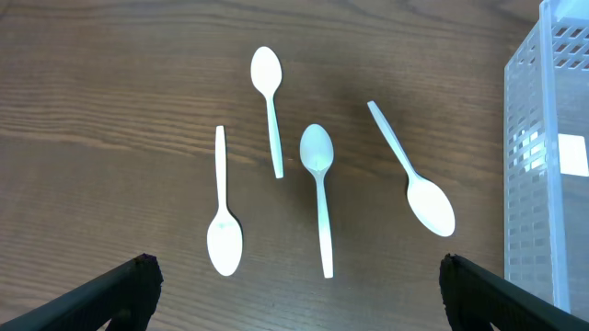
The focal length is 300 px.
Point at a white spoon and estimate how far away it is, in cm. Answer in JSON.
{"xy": [224, 234], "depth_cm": 31.7}
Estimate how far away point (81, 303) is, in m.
0.065
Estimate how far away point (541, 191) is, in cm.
23.4
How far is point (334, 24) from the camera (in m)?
0.396
